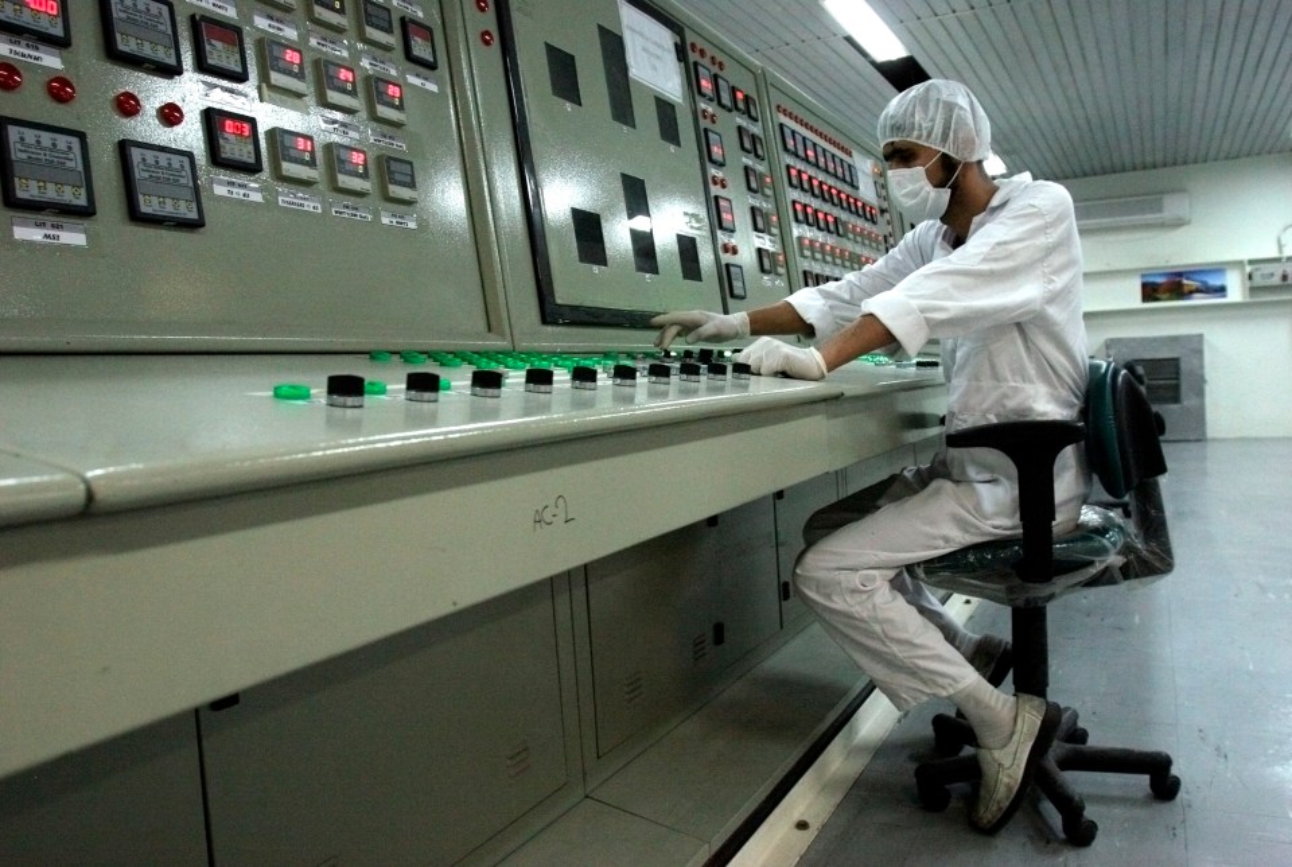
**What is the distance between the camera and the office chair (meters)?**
1.69 meters.

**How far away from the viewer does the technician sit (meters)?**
1.92 meters.

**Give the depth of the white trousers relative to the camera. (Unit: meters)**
1.80 meters.

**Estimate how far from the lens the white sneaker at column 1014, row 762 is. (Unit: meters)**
1.78 meters.

